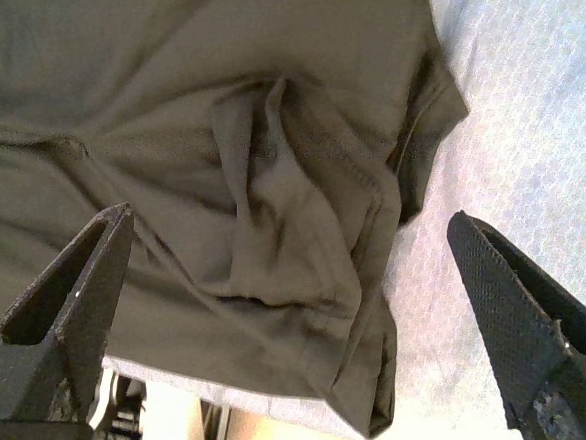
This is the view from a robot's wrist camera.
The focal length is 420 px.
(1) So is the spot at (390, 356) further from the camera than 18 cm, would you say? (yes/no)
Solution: Yes
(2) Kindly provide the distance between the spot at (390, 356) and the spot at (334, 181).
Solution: 12.2 cm
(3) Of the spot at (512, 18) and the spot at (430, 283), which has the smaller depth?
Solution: The spot at (512, 18)
